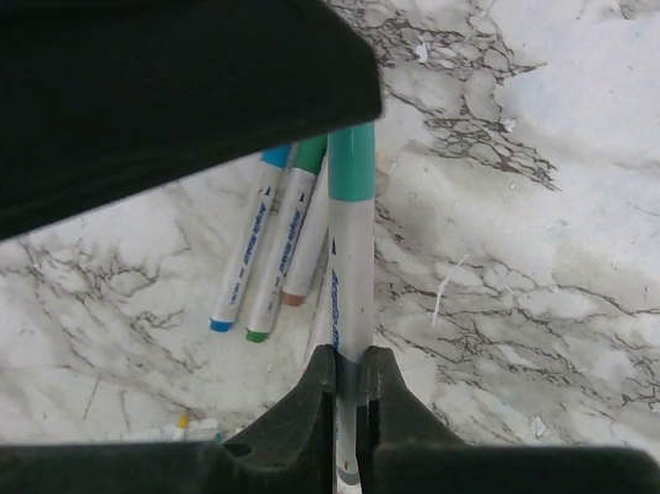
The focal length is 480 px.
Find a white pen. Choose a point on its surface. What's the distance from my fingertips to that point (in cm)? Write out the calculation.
Where the fingertips would meet: pixel (355, 355), depth ≈ 14.9 cm
White pen: pixel (352, 146), depth ≈ 12.2 cm
Ahead = object depth − fingertip depth = 12.2 − 14.9 = -2.7 cm
Right of the fingertips ≈ 0.0 cm
Down from the fingertips ≈ -5.6 cm
Total distance = √(ahead² + right² + down²) = √((-2.7)² + 0.0² + (-5.6)²) = 6.2 cm
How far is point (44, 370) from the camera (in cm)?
29.0
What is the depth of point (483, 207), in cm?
23.4
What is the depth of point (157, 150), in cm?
7.2
